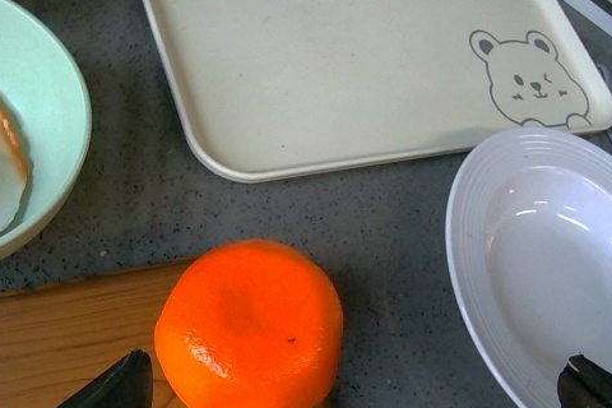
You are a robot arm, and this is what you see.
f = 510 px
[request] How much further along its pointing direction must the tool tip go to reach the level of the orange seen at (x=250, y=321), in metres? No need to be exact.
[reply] 0.07 metres
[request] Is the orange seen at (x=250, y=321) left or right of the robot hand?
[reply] left
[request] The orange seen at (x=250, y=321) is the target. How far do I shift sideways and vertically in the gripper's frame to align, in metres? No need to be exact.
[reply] 0.03 metres left, 0.04 metres down
